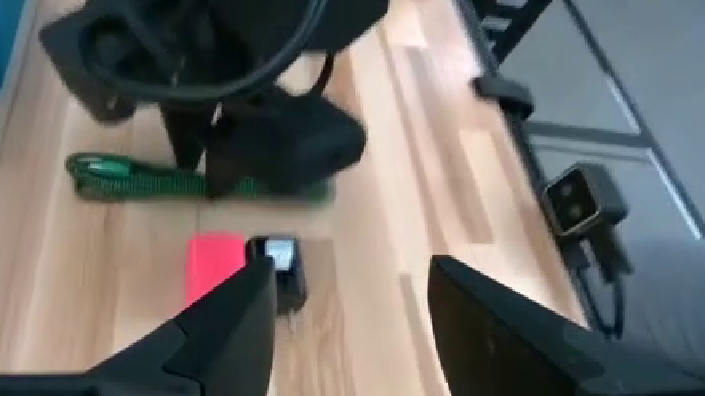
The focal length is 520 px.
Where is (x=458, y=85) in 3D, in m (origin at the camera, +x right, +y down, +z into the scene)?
(0.100, -0.108, 0.502)

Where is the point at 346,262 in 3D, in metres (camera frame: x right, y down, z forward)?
(-0.005, 0.043, 0.348)

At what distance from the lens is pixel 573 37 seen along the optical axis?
250.1cm

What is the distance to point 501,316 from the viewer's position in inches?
3.07

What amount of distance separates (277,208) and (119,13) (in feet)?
0.553

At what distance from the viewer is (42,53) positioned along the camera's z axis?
1.167 feet

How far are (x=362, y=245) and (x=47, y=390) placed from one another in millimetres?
328

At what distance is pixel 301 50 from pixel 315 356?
189mm

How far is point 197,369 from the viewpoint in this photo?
61 millimetres

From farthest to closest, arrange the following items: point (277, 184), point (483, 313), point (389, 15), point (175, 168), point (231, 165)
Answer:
point (389, 15), point (175, 168), point (231, 165), point (277, 184), point (483, 313)

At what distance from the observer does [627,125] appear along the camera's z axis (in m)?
2.222

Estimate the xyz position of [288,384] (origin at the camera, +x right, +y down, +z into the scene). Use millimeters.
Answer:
(-36, 105, 290)

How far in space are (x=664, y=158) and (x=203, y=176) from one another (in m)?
2.274

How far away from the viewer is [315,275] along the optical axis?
1.097 ft

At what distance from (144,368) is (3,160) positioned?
31.1 cm

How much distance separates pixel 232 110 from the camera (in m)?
0.276

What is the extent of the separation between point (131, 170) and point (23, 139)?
0.076 metres

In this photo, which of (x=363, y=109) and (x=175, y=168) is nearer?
(x=175, y=168)

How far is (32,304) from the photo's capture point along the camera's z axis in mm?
264

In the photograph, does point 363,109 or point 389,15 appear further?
point 389,15

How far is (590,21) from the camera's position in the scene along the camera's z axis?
2.648 meters

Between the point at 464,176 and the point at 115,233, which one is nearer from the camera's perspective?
the point at 115,233

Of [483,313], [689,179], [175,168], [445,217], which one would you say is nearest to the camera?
[483,313]
